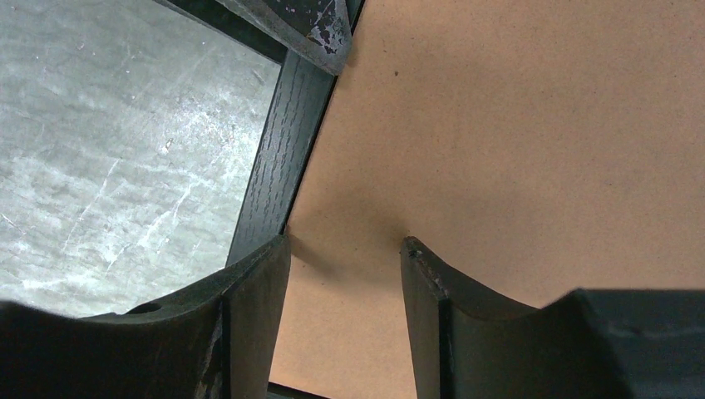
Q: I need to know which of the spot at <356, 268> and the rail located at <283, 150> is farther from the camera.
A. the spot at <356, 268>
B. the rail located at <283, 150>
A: A
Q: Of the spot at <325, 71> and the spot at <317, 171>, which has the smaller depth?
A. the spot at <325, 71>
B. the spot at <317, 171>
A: A
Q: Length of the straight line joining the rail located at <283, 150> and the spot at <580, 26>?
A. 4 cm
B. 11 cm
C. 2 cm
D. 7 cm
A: B
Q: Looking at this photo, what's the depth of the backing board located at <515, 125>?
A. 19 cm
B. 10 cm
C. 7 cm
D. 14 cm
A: D
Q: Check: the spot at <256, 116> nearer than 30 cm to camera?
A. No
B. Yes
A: B
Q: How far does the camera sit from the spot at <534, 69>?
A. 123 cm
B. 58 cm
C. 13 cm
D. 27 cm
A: C
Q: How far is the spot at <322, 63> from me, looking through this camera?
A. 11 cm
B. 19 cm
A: A
